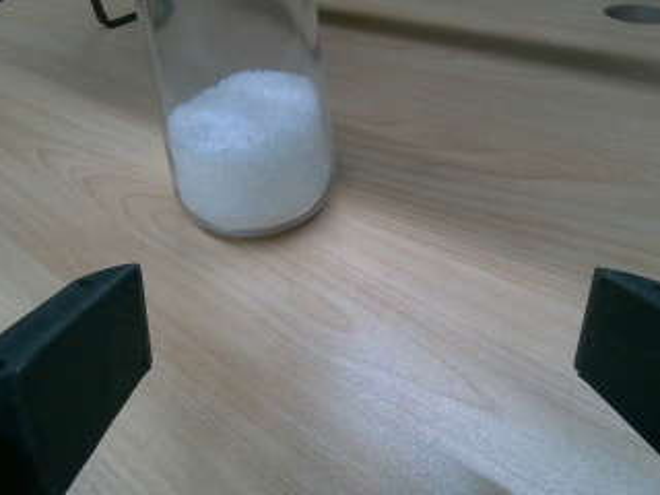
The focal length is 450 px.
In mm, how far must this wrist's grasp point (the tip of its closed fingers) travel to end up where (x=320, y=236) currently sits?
38

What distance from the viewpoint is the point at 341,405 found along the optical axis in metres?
0.105

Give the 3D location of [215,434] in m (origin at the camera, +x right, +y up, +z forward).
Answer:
(-0.026, -0.042, 0.101)

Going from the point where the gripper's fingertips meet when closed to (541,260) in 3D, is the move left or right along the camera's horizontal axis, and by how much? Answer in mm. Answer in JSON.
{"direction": "right", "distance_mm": 58}

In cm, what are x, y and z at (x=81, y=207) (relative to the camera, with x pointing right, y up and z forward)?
(-9.0, 1.5, 16.0)

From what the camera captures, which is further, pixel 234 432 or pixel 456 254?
pixel 456 254

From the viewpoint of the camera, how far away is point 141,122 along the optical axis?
8.03 inches

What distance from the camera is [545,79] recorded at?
0.226 meters

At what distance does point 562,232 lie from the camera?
146 mm

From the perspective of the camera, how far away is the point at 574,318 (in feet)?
0.400

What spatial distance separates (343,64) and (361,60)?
0.46 inches

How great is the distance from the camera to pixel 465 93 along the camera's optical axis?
0.713 feet

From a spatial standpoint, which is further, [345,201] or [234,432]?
[345,201]

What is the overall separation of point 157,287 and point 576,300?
0.120 metres

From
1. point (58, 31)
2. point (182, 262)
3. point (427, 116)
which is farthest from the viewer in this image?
point (58, 31)

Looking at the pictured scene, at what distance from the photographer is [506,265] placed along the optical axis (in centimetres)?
13.6

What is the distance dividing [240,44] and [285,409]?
92mm

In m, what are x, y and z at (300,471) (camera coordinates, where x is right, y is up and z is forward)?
(-0.006, -0.047, 0.095)

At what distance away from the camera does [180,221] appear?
0.505 ft

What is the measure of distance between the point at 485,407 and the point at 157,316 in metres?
0.088

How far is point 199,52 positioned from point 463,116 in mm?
127

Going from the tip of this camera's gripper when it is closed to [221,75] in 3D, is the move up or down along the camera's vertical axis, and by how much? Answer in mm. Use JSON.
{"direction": "up", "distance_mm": 52}

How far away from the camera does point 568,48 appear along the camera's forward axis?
254mm

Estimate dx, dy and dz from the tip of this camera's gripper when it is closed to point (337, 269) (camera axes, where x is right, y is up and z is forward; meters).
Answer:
(-0.005, 0.000, 0.024)

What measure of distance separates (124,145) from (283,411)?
5.59 inches

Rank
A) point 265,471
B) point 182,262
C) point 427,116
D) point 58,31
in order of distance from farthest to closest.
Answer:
point 58,31
point 427,116
point 182,262
point 265,471
